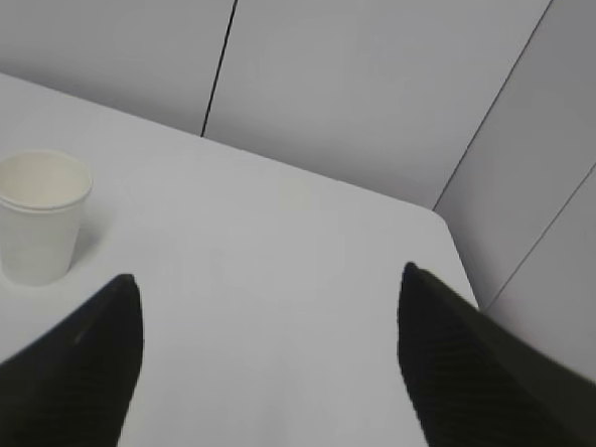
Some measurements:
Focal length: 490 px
> How far does the hand need to go straight ahead to be even with the cup, in mm?
roughly 279 millimetres
> Could you work out how far sideways the hand must move to line up with the cup, in mm?
left 184 millimetres
